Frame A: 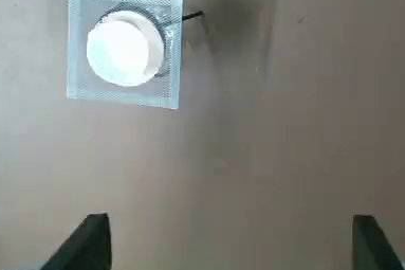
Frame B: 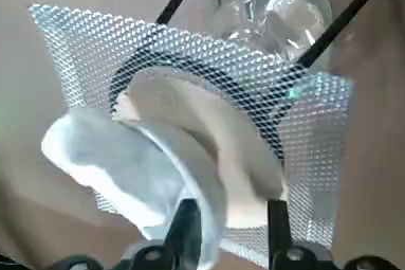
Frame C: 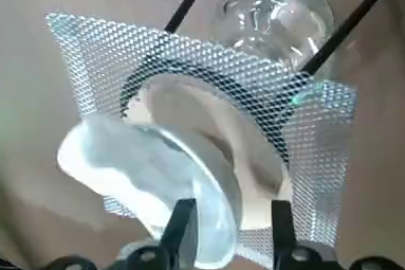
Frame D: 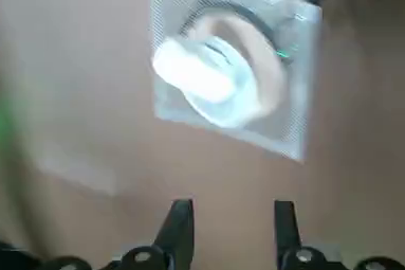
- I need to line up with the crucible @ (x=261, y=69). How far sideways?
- Right: 1.1 centimetres.
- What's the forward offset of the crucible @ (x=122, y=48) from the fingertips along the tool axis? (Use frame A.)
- 28.3 centimetres.
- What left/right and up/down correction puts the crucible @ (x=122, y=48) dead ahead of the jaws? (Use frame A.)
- Left: 13.5 centimetres and up: 5.1 centimetres.
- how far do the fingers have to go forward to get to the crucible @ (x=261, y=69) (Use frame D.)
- 13.9 centimetres.
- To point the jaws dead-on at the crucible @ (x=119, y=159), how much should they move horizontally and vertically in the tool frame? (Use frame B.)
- Left: 4.1 centimetres and up: 2.5 centimetres.
